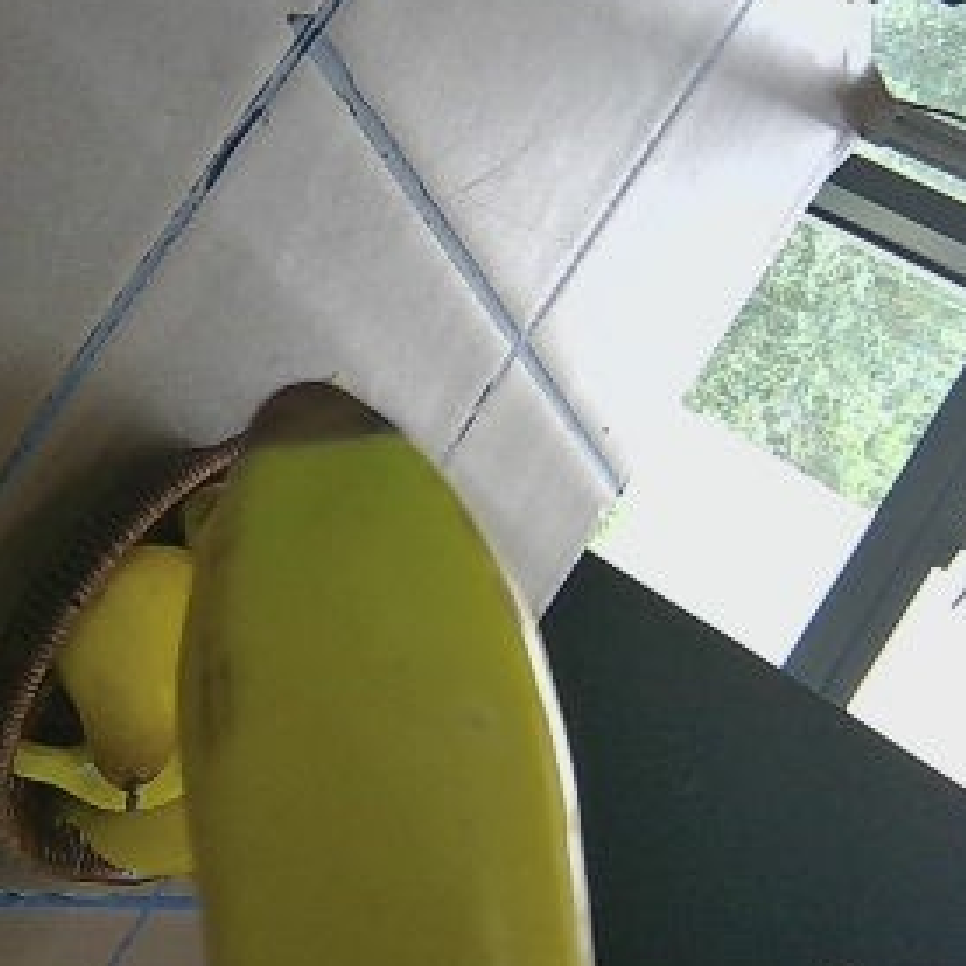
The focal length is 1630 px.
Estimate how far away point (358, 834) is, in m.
0.14
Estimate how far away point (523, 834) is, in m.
0.14
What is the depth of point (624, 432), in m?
1.27
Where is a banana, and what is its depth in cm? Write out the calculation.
Position in the image: (372, 740)
Endpoints: (192, 784), (561, 744)
Apparent size = sqrt((561 - 192)^2 + (784 - 744)^2) = 371 px
True size: about 3.2 cm
Distance from the camera = focal length * true size / apparent size = 1630 * 3.2 / 371 = 14.1 cm
